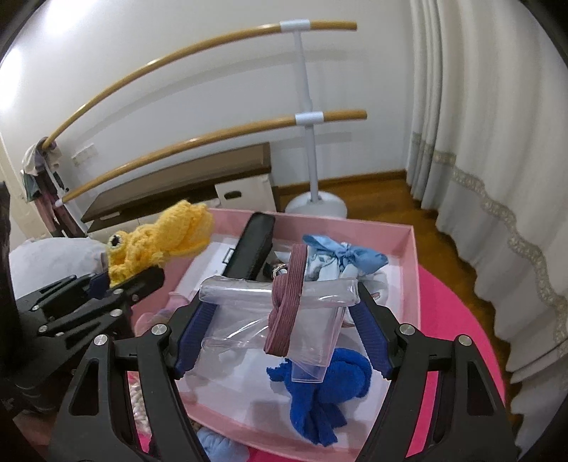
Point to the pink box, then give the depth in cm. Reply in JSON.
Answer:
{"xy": [411, 270], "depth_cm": 19.4}

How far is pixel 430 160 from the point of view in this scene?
1.03m

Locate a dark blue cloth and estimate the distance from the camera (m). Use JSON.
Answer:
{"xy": [320, 391], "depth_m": 0.128}

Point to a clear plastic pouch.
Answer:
[269, 320]

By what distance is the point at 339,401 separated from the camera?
12.4 centimetres

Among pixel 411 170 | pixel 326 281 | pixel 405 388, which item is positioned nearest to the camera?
pixel 405 388

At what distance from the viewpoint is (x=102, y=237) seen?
122.2 cm

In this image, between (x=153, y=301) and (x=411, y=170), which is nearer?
(x=153, y=301)

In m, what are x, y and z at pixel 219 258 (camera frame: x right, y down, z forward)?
(-0.084, 0.041, 0.290)

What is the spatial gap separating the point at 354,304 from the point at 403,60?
150.8 centimetres

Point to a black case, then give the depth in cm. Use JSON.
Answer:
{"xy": [252, 245], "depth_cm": 22.6}

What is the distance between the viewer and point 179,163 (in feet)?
4.34

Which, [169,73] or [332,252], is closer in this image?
[332,252]

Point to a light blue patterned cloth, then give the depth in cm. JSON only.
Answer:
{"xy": [340, 263], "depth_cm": 17.6}

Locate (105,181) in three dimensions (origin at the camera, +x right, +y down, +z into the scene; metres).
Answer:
(-1.083, -0.294, 1.006)

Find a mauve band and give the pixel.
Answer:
(287,298)

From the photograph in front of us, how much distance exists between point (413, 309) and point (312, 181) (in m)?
1.10

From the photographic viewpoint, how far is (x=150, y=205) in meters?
1.19

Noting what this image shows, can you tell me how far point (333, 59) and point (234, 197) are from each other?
3.212 feet

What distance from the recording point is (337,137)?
4.272 feet

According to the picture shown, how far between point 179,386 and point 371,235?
26.9cm

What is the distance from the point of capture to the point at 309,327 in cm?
9.2

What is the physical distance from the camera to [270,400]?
0.505 feet
